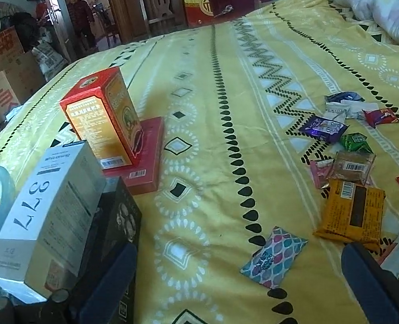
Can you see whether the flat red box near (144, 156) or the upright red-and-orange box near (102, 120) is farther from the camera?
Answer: the flat red box
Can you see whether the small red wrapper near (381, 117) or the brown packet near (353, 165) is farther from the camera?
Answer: the small red wrapper
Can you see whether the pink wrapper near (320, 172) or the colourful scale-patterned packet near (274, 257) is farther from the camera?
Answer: the pink wrapper
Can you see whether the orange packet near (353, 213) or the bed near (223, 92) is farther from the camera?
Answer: the bed
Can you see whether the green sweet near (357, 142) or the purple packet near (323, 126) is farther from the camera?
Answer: the purple packet
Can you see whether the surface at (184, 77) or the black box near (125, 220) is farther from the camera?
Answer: the surface at (184, 77)
